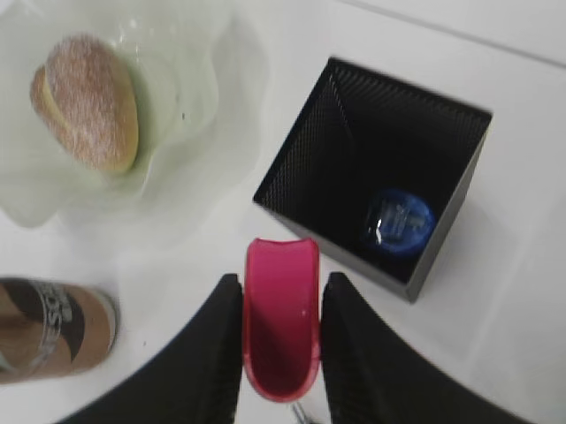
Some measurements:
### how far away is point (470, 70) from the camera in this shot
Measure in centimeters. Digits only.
28.4

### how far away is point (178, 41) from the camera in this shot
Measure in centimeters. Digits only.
35.6

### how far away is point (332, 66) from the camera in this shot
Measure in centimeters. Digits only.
19.4

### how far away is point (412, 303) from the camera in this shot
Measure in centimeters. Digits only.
25.6

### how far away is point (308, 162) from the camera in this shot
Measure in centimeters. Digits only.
21.1

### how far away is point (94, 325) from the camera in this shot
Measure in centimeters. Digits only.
28.0

